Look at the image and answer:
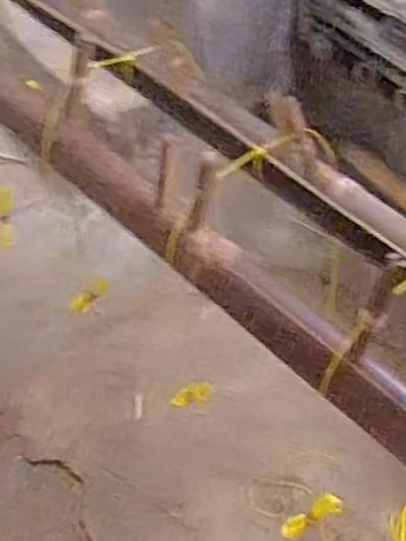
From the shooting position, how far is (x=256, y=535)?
4.293ft

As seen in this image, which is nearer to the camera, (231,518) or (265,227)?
(231,518)

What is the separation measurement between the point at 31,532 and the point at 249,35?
1248 millimetres

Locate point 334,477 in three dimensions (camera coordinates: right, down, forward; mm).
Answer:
(253, 400, 1322)

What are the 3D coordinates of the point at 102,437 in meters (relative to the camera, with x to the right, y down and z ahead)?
(-0.200, 0.343, 1.483)

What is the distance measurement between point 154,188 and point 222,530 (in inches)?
34.83

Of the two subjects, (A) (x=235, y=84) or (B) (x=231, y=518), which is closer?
(B) (x=231, y=518)

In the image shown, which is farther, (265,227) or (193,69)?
(265,227)

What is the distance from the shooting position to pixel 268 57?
6.144ft

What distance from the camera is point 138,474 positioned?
141.7 cm

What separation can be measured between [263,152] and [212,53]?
1274mm

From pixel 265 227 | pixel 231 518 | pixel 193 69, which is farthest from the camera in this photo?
pixel 265 227

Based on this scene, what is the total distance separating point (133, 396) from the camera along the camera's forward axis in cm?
151.8

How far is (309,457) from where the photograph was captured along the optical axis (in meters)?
1.36

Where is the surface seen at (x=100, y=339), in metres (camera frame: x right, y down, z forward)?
(-0.219, 0.155, 1.620)

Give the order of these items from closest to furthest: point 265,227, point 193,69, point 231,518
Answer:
point 193,69
point 231,518
point 265,227

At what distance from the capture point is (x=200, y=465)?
1.40 m

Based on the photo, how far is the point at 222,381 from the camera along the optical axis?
147.5 centimetres

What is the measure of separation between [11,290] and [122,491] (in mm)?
597

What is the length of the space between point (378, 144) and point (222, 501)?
97.8 cm

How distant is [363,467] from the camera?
1.31 metres

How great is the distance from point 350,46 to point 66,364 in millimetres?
1063

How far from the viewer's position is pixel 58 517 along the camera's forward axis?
1.39 metres
